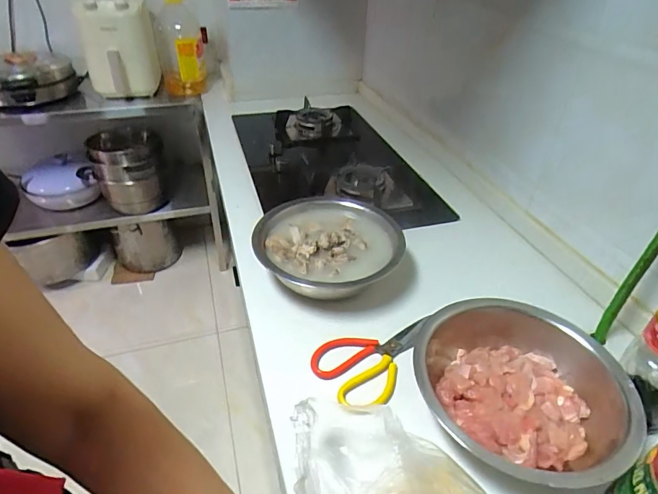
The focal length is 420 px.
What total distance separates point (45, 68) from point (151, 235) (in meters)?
0.698

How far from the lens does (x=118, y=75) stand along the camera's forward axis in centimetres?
142.4

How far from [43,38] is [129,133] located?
462 millimetres

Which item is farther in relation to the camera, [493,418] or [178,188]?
[178,188]

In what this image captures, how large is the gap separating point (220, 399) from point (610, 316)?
118.0cm

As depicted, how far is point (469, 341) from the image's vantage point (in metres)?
0.649

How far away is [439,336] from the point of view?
0.657 meters

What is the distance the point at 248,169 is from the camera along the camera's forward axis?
1.198 meters

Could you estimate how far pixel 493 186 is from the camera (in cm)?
92.4

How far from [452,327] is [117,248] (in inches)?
64.15

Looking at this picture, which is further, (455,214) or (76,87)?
(76,87)

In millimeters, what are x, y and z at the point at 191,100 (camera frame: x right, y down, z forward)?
(-496, -527, 1515)

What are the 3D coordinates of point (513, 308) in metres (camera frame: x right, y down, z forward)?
(0.277, 0.093, 0.631)

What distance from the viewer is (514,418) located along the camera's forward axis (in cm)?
54.4

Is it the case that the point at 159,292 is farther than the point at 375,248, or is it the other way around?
the point at 159,292

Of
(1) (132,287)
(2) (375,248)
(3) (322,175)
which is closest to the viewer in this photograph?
(2) (375,248)

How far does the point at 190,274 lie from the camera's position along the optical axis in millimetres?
1845

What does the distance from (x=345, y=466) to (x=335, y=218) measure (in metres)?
0.483

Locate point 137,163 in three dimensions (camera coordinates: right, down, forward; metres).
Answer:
(-0.711, -0.309, 1.558)

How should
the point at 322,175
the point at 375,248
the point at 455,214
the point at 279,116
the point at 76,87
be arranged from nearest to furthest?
the point at 375,248 < the point at 455,214 < the point at 322,175 < the point at 279,116 < the point at 76,87

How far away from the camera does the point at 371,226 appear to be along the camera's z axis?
0.814 meters

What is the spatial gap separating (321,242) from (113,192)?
1.175 metres

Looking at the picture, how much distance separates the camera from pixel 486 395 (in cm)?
56.7
